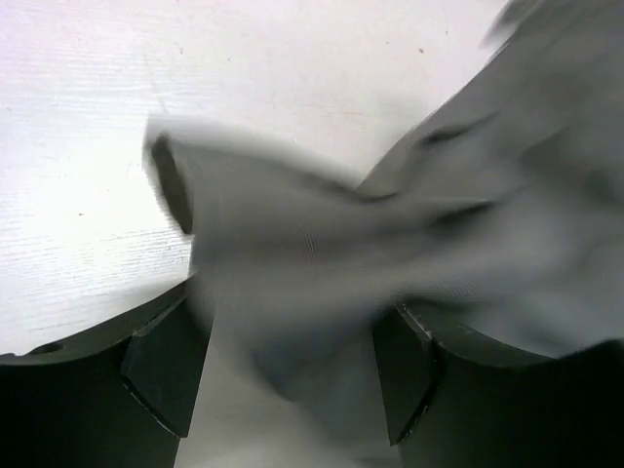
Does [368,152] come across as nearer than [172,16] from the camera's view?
No

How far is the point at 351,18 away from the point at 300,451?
453 millimetres

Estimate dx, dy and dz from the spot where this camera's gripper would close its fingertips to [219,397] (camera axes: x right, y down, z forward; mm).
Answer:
(-56, 99, 127)

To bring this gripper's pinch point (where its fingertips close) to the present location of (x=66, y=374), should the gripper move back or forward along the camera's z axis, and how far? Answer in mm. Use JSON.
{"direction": "back", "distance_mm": 91}

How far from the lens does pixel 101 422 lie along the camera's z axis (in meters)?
0.069

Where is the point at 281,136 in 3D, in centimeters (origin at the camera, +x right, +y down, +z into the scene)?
(-2.2, -9.5, 35.9)

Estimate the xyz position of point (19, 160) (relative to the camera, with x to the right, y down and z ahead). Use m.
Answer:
(-0.195, -0.053, 0.259)

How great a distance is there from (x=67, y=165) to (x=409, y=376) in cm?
27.9

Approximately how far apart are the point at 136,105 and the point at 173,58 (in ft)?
0.194

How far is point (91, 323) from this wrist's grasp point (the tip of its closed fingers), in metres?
0.177

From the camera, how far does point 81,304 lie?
0.253m

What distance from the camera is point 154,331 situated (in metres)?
0.091

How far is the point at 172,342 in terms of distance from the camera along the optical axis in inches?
4.05

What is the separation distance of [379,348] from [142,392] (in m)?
0.075

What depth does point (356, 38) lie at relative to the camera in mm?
441

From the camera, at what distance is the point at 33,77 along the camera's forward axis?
0.276 m

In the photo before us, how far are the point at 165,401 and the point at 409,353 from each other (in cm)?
6.3

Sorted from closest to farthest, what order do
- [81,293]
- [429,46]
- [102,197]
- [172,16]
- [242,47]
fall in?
[81,293] → [102,197] → [172,16] → [242,47] → [429,46]

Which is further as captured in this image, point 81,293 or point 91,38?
point 91,38

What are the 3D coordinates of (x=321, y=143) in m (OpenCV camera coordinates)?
(0.016, -0.093, 0.378)

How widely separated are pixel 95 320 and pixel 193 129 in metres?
0.169

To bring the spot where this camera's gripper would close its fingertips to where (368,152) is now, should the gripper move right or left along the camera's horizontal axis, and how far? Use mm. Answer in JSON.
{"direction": "right", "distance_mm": 72}

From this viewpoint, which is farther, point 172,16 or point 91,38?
point 172,16

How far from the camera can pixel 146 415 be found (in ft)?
0.287

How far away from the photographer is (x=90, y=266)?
26.2cm

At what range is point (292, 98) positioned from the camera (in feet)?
1.235

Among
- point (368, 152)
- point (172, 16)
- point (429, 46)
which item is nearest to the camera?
point (172, 16)
